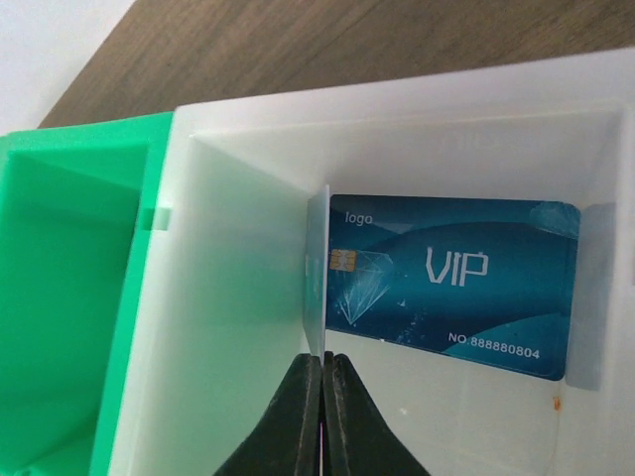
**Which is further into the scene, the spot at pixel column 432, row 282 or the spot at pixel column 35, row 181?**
The spot at pixel column 35, row 181

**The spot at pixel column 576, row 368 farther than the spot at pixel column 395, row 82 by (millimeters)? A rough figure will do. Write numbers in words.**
Twenty-two millimetres

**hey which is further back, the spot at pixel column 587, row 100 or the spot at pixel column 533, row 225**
The spot at pixel column 533, row 225

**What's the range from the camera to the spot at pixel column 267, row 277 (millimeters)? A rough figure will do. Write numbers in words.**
One hundred forty-five millimetres

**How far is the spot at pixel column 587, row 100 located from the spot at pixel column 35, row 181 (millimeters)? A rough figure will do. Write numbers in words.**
Two hundred fourteen millimetres

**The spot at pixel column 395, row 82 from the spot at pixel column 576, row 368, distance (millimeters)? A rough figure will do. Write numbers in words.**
Ninety-two millimetres

